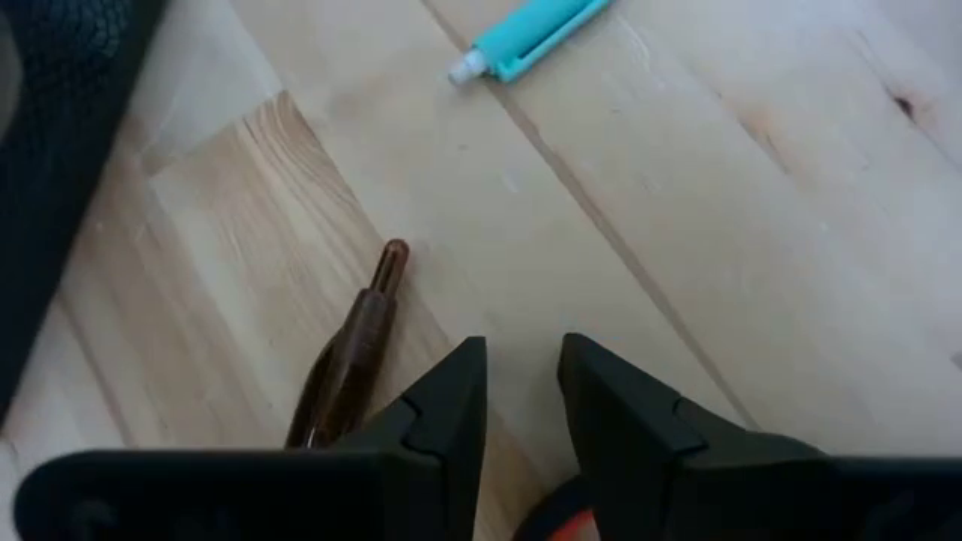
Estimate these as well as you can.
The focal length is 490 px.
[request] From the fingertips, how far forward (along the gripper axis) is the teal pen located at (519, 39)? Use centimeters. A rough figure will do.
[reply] 4
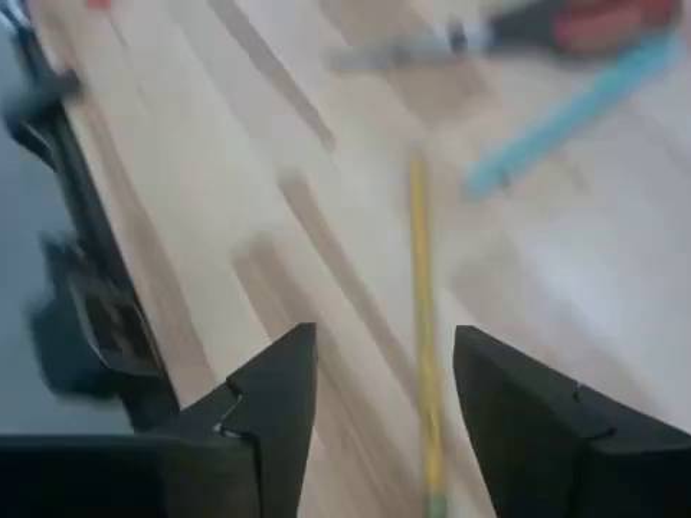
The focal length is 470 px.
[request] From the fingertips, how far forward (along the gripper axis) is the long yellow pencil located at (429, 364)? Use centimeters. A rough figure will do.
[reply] 9
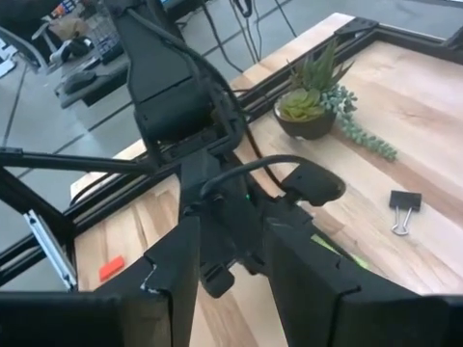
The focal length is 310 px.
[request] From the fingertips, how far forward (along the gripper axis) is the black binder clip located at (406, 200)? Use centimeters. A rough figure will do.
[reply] 25
